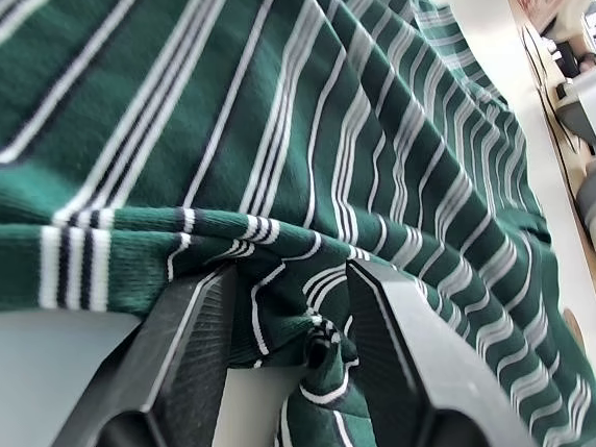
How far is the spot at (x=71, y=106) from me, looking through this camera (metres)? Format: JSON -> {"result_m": 0.08}
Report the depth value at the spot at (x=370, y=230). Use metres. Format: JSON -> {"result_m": 0.13}
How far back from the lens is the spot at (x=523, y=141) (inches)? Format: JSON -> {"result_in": 12}
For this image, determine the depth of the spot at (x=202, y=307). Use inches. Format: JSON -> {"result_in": 3}
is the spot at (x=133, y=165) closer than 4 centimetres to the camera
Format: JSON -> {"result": false}
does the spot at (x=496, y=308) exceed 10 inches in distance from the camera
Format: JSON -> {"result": false}
